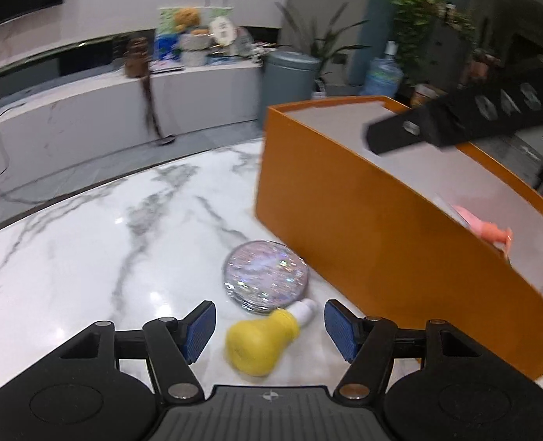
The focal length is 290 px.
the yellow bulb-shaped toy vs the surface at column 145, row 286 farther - The surface at column 145, row 286
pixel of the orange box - column 386, row 241
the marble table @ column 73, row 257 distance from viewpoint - 227 mm
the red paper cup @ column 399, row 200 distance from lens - Not in this picture
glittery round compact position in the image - column 267, row 275
